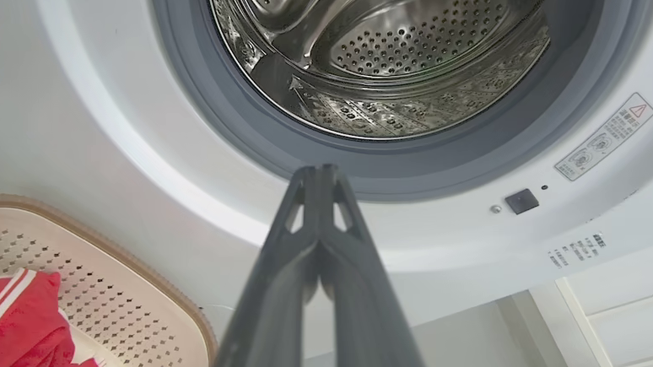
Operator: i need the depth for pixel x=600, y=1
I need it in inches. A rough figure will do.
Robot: roughly 10 inches
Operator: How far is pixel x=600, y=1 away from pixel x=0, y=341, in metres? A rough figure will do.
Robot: roughly 0.53 metres
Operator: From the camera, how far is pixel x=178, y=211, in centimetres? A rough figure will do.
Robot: roughly 41 centimetres
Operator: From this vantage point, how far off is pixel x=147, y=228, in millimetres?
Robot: roughly 437 millimetres
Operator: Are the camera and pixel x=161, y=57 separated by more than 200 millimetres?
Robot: yes
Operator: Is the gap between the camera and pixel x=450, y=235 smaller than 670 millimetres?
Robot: yes
